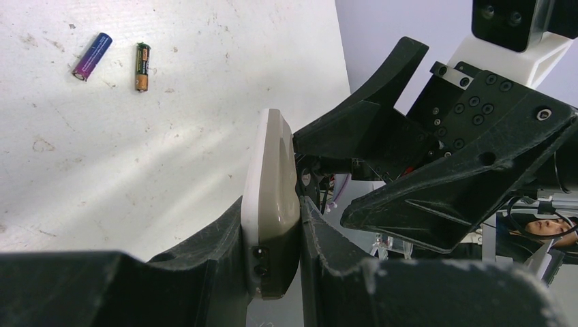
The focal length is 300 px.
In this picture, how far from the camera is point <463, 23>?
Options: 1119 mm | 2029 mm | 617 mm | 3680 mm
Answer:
617 mm
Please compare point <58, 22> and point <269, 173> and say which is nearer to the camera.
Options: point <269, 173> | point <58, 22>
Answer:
point <269, 173>
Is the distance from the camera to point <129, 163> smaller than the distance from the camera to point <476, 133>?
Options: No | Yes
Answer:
No
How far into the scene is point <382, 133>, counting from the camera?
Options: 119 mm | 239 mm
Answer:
239 mm
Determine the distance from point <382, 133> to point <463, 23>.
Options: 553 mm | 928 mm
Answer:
553 mm
